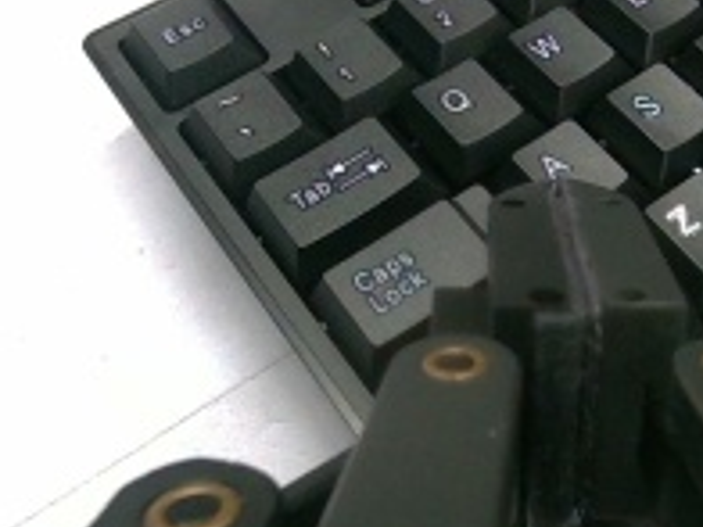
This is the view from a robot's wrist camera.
Q: Would pixel [48, 155] be more than 70 mm from the camera in this shot?
[1] Yes [2] No
A: 1
Q: Please tell me the depth of pixel [389, 446] as seen from the camera.
[1] 42 mm [2] 93 mm [3] 63 mm
A: 3
Q: For the log: distance between pixel [600, 306] and pixel [435, 30]?
[1] 19 mm [2] 141 mm [3] 72 mm [4] 37 mm
A: 3
Q: Estimate the distance between the camera and pixel [389, 406].
[1] 32 mm [2] 68 mm
A: 2
Q: Which is further into the scene, pixel [435, 30] or pixel [600, 306]?
[1] pixel [435, 30] [2] pixel [600, 306]
A: 1
Q: From this vantage point, how far off is pixel [539, 1]?
[1] 32 mm [2] 131 mm [3] 65 mm
A: 2
Q: Calculate the distance from pixel [539, 1] to pixel [389, 446].
[1] 45 mm [2] 95 mm [3] 200 mm
A: 2
